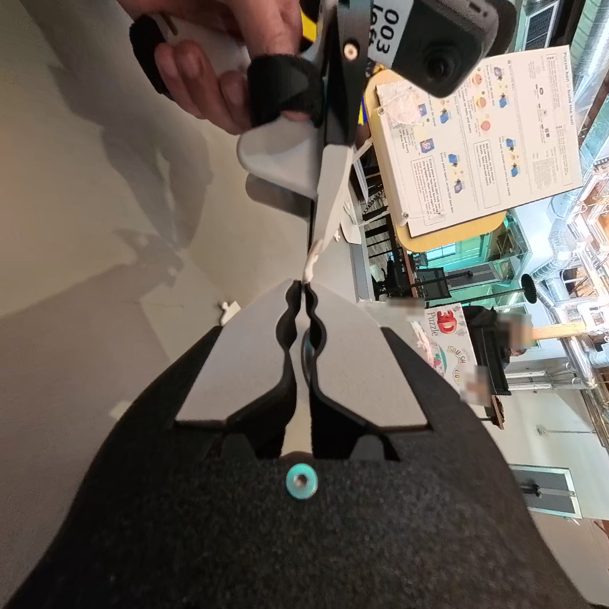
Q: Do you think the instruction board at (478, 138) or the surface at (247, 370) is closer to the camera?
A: the surface at (247, 370)
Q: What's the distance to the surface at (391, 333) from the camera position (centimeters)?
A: approx. 9.2 centimeters
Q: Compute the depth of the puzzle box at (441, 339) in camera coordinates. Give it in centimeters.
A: approx. 54.2 centimeters
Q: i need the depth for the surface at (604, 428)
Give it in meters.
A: approx. 4.224 meters
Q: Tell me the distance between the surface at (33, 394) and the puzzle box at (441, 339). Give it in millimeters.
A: approx. 595 millimeters
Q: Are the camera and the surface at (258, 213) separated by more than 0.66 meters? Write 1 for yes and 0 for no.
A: 0
